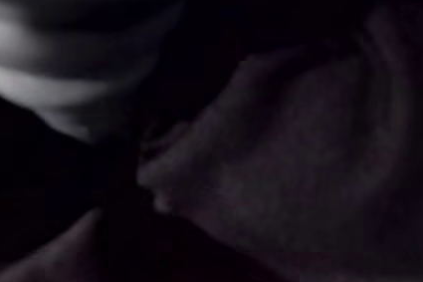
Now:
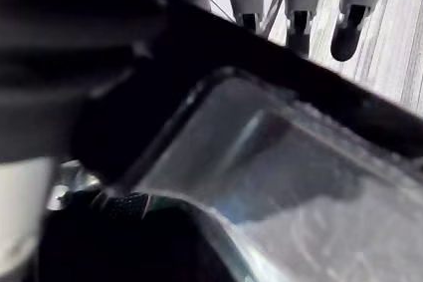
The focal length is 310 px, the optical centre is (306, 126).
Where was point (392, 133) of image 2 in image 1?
moved
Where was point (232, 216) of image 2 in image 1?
moved
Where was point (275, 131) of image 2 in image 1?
moved
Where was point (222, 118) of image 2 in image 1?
moved
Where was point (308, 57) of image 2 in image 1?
moved
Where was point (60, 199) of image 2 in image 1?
moved
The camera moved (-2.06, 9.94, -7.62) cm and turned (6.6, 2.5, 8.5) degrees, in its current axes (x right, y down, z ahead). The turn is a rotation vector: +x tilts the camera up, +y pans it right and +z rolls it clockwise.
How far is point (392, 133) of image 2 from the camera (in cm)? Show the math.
Same point in image 1: it moved, so can't triangulate
Depth by eye ≈ 8.4 cm
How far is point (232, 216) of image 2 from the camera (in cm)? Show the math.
Same point in image 1: it moved, so can't triangulate
Depth by eye ≈ 8.0 cm
